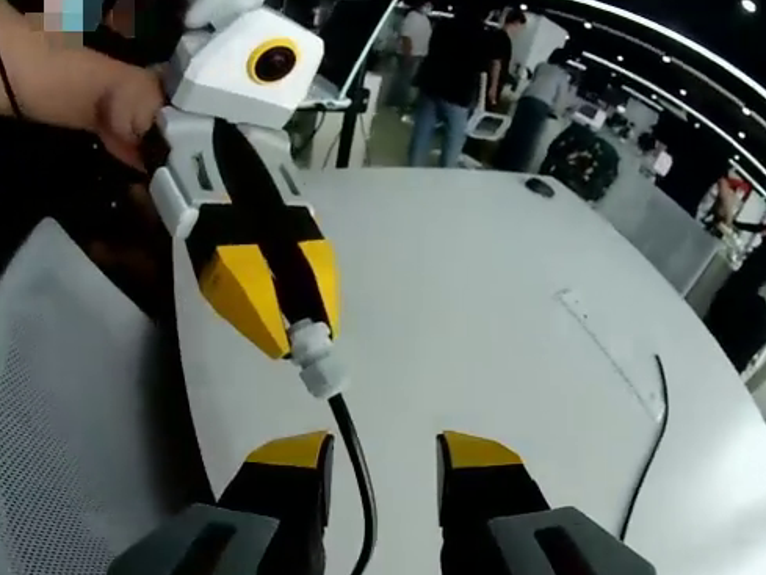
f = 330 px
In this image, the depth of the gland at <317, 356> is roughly 12.4 cm.
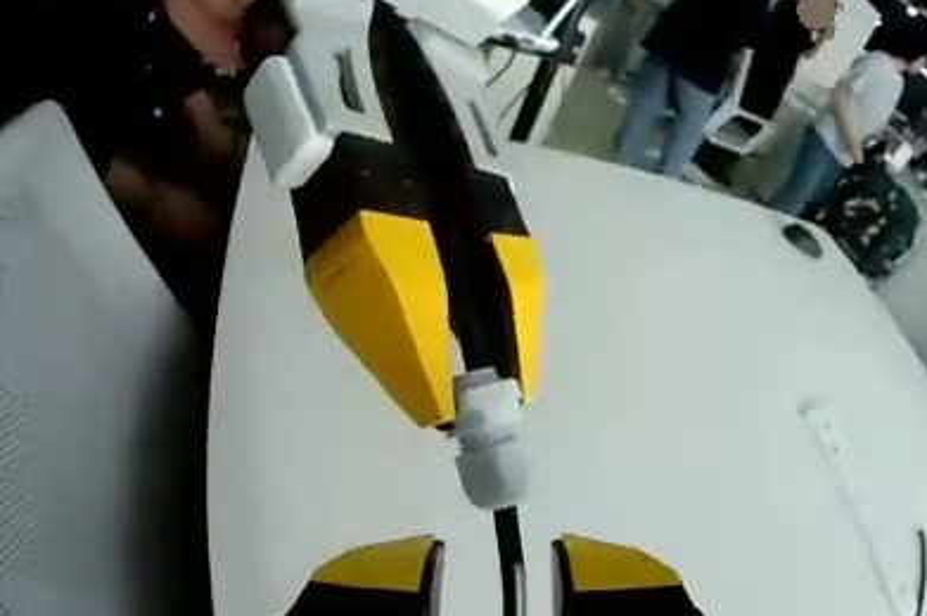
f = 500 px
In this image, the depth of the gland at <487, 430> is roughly 10.7 cm.
